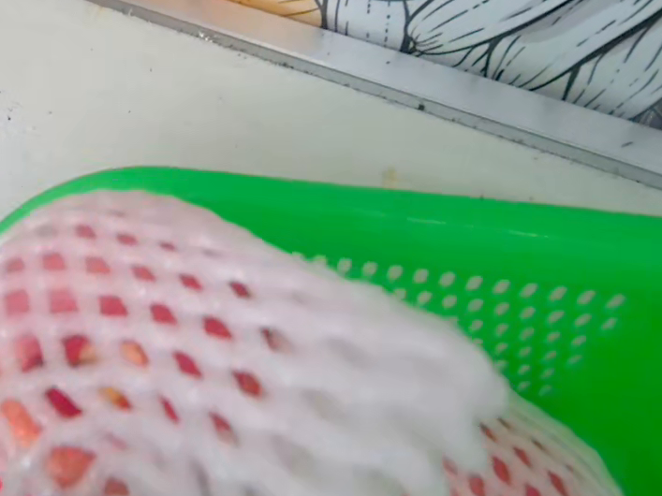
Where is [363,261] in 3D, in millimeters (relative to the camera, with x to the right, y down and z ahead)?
(7, 3, 209)

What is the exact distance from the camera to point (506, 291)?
8.62 inches

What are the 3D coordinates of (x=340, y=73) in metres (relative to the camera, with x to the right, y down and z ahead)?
(0.003, -0.086, 0.345)

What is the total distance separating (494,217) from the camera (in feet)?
0.678

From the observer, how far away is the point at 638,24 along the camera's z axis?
1.025ft

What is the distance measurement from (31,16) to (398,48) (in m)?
0.209

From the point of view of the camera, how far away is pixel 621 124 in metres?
0.359

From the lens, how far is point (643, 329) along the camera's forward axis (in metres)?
0.225

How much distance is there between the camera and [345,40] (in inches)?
14.03

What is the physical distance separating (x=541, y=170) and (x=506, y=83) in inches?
2.22

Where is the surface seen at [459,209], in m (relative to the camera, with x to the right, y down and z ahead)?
(0.034, -0.012, 0.207)

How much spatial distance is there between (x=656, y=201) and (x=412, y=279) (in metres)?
0.170

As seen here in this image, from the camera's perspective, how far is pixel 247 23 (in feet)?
1.147

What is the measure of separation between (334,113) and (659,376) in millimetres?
161

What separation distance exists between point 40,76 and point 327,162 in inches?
6.31

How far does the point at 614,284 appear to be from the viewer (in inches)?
8.48

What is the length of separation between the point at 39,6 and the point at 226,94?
126 mm

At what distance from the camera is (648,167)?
0.351 meters
